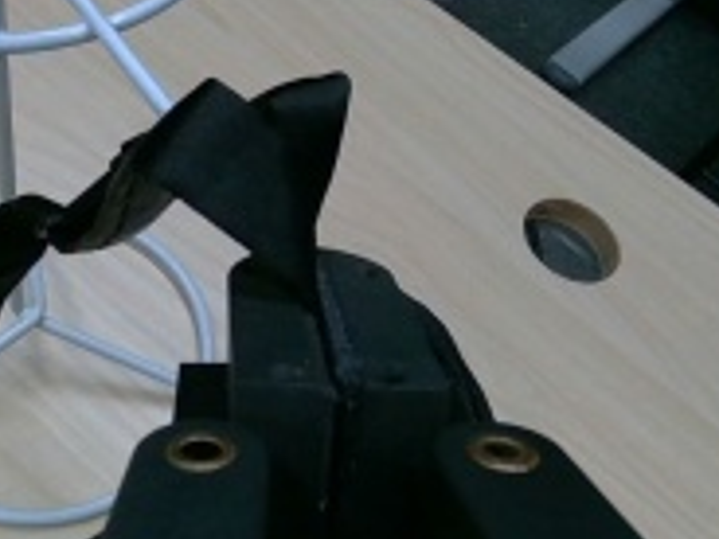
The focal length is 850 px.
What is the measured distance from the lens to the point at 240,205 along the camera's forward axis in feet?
0.314

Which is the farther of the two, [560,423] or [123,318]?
[560,423]

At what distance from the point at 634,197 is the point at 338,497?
0.411 m

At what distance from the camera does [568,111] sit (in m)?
0.487

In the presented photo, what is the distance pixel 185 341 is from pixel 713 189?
3.166 feet

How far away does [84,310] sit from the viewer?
1.108 ft

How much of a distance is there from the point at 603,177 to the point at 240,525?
1.411ft

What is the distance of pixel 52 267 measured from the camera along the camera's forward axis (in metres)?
0.344

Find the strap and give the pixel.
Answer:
[232, 158]

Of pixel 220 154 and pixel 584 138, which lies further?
pixel 584 138

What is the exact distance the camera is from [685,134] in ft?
4.768

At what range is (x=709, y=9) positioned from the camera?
1.653 m

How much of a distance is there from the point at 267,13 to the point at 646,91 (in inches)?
45.58

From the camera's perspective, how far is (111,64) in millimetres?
411

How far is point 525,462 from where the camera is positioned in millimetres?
74

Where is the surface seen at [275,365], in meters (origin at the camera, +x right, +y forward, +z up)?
(-0.008, 0.083, -0.009)

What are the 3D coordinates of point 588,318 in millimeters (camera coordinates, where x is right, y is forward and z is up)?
(103, 412, -23)

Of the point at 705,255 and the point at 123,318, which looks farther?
the point at 705,255
